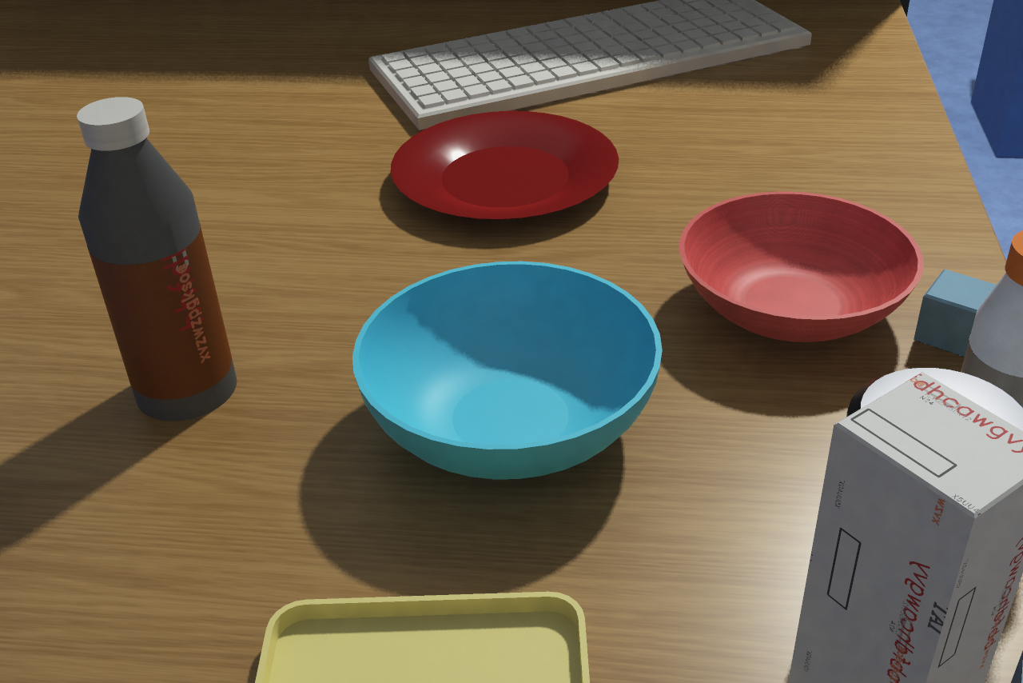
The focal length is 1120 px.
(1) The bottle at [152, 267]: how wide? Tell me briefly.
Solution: The real width of the bottle at [152, 267] is roughly 54mm.
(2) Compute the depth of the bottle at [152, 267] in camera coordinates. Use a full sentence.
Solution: The estimated depth of the bottle at [152, 267] from the camera is 542mm.
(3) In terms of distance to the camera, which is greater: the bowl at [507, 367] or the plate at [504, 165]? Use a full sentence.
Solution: Seen from the camera, of the bowl at [507, 367] and the plate at [504, 165] the further one is the plate.
